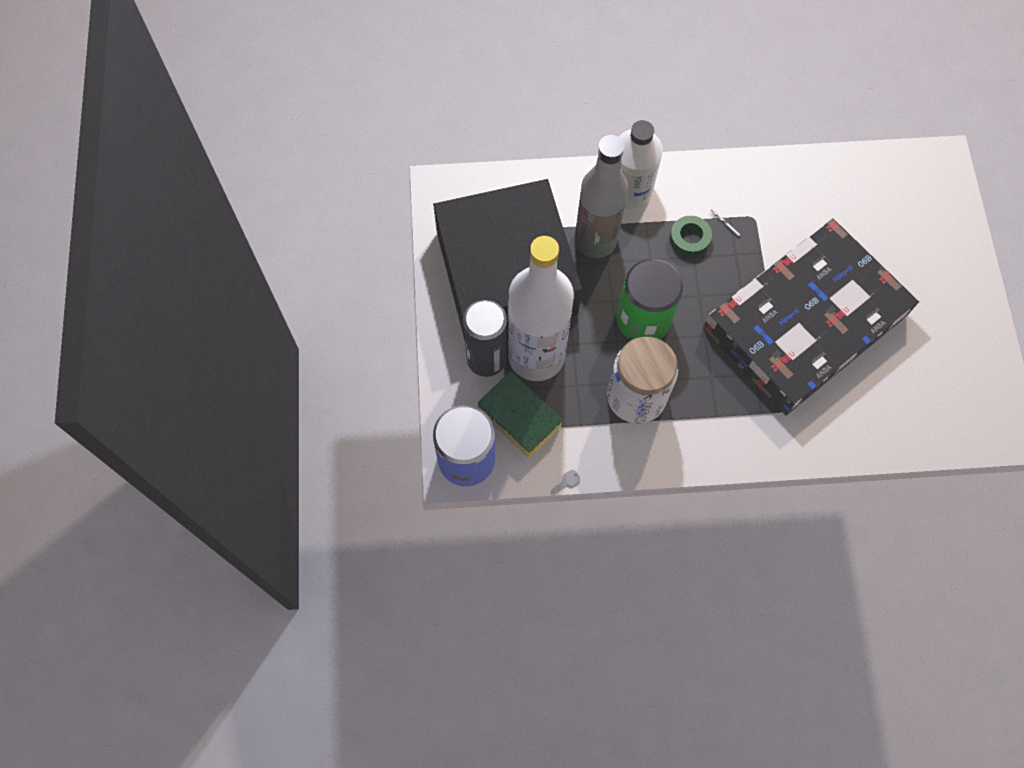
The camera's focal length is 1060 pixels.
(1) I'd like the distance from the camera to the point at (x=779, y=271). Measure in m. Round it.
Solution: 1.4
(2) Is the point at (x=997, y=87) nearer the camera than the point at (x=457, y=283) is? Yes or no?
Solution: No
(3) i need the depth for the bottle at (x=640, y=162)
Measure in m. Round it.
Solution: 1.4
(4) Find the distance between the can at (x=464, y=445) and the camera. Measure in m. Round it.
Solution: 1.3
